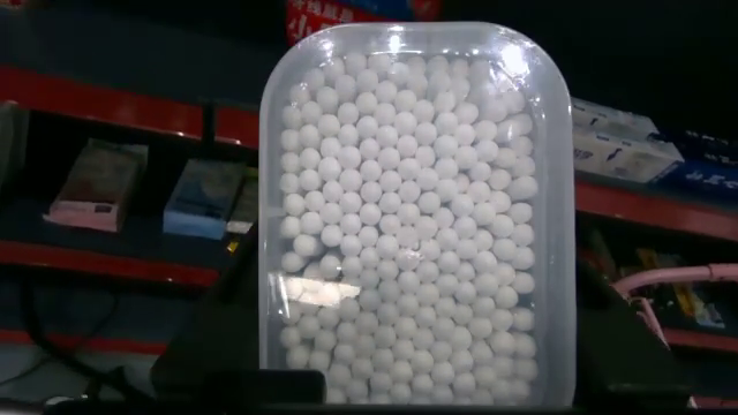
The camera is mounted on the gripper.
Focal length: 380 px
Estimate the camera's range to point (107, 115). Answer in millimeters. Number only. 406
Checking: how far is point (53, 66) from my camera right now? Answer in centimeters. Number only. 39.6
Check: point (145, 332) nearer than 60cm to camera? nope
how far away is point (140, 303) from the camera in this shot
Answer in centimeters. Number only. 104.5
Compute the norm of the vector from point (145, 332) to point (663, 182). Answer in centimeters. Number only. 119.5
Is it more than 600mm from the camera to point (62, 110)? nope
